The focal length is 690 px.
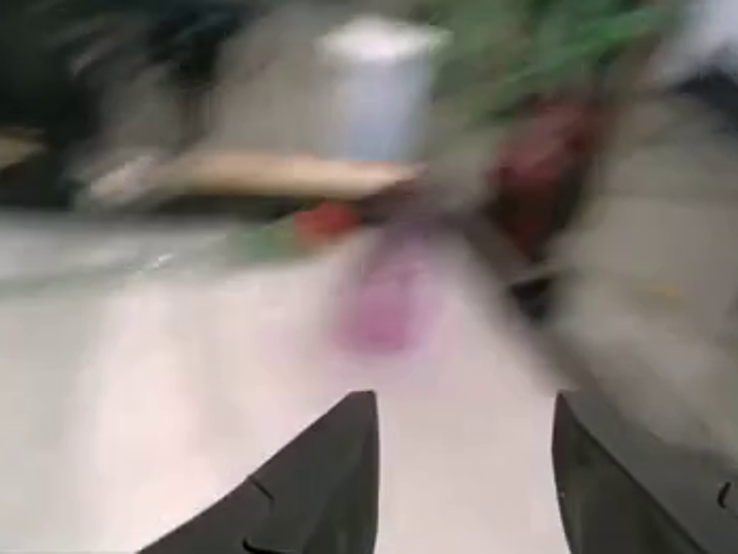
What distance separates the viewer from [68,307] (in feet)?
1.678

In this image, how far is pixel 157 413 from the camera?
0.428 metres

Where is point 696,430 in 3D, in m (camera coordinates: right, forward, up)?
(0.999, 1.995, -0.467)

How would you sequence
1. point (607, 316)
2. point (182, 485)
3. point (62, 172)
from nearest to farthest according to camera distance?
point (182, 485) → point (62, 172) → point (607, 316)

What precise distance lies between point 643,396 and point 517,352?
173.9cm

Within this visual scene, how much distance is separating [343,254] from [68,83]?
284 mm

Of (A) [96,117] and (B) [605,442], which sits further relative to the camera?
(A) [96,117]

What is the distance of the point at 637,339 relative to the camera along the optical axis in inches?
97.57

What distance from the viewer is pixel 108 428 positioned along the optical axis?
0.408m

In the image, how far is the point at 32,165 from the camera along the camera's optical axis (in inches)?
23.15

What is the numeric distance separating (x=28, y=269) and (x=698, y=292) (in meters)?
3.018

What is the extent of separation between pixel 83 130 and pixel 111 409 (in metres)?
0.249

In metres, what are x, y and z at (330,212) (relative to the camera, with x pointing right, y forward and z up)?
(-0.040, 0.745, 0.069)

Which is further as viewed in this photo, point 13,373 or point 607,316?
point 607,316

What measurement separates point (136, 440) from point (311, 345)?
0.529 feet

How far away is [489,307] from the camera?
2.114ft

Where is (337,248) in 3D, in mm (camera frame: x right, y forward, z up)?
(-31, 691, 28)

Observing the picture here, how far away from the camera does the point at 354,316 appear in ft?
1.726

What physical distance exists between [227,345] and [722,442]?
6.301 ft

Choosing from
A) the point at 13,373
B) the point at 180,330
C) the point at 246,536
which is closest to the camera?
the point at 246,536

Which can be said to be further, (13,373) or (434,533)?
(13,373)

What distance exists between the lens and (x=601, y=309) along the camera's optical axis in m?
2.651

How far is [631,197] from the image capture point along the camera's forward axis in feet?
13.575
